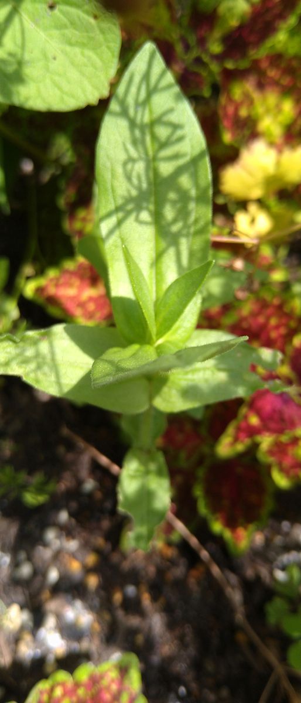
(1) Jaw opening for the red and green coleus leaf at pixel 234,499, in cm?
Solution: approximately 2.9 cm
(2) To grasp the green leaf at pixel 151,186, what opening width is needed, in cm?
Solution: approximately 3.2 cm
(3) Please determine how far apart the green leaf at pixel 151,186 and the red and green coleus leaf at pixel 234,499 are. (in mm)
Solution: approximately 137 mm
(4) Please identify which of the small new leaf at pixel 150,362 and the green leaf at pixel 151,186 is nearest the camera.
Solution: the small new leaf
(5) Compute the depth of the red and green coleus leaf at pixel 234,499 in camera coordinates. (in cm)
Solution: approximately 31.4 cm
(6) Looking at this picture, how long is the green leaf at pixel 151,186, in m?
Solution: approximately 0.084 m
